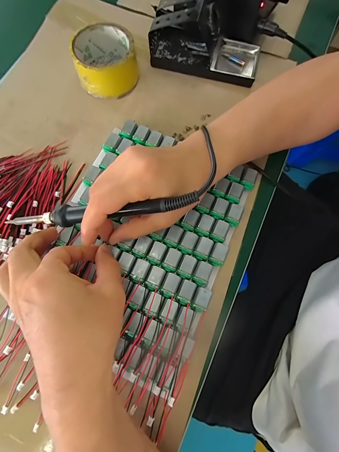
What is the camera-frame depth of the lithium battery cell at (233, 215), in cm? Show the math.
Opposite edges: (239, 204), (230, 226)
Actual span across the line of sight ≈ 3.0 cm
Span in pixels = sqrt((239 - 230)^2 + (226 - 204)^2) = 24 px
Focal length ≈ 220 px
Depth = focal length * actual span / span in pixels = 220 * 3.0 / 24 = 27.5 cm
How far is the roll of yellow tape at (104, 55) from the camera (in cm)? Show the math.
Opposite edges: (104, 22), (104, 98)
Actual span across the line of sight ≈ 10.8 cm
Span in pixels = 98 - 22 = 76 px
Depth = focal length * actual span / span in pixels = 220 * 10.8 / 76 = 31.3 cm
